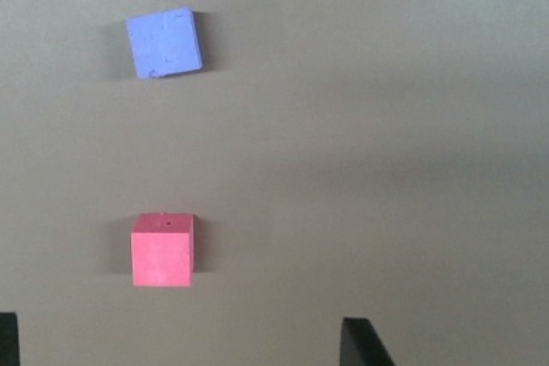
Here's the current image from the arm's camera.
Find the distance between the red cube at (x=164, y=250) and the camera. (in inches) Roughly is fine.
22

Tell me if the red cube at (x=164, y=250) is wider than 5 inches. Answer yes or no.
No

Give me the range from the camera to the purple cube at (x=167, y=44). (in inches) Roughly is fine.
21

